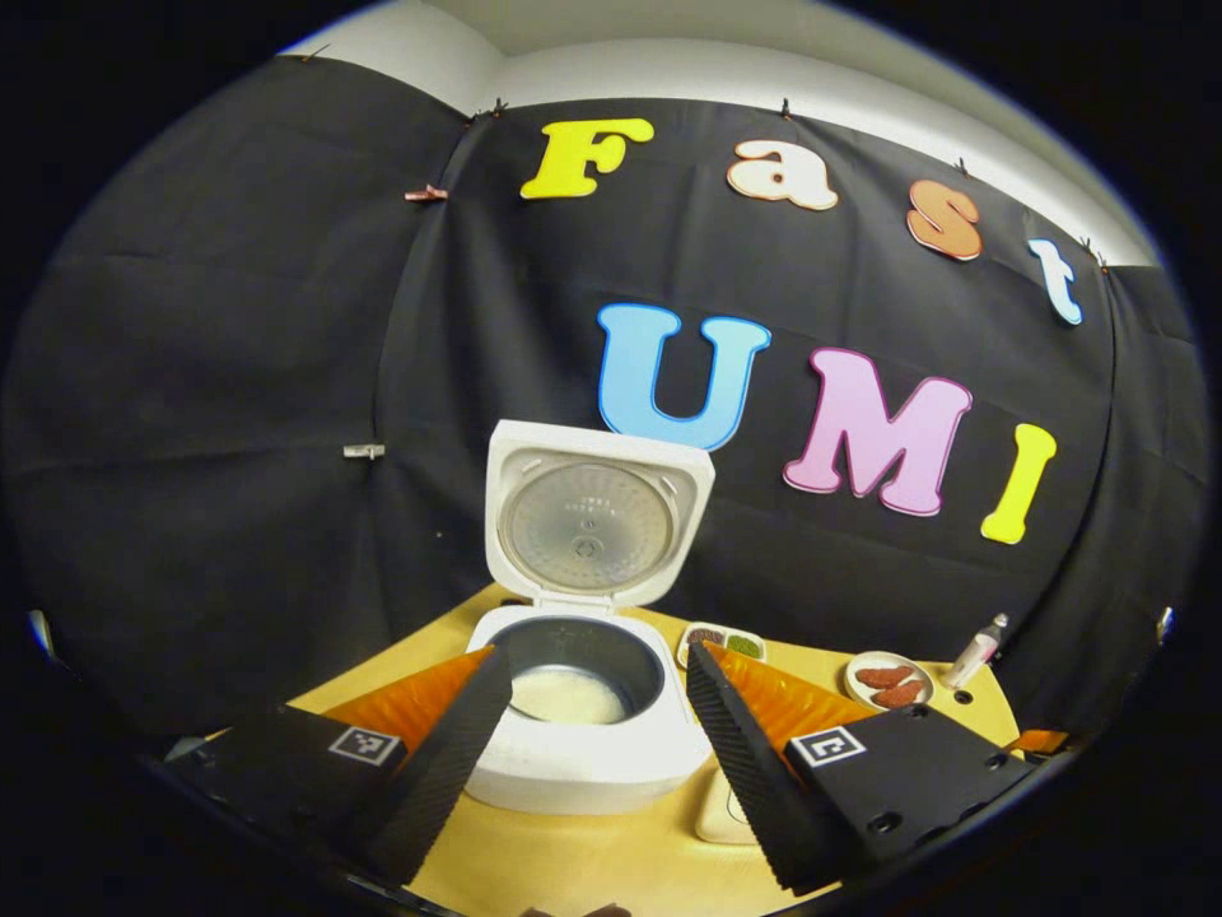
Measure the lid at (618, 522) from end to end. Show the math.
True size ≈ 23.9 cm
Opposite edges: (486, 507), (695, 532)
Size in pixels = √((695 − 486)² + (532 − 507)²) = 210 px
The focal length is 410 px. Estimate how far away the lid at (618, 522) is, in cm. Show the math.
Depth = focal length × true size ÷ size in pixels = 410 × 23.9 ÷ 210 = 46.7 cm
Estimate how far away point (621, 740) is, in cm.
24.9
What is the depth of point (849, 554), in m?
0.651
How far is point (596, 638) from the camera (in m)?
0.471
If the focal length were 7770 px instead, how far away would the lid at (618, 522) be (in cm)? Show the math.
Depth = focal length × true size ÷ size in pixels = 7770 × 23.9 ÷ 210 = 884.3 cm
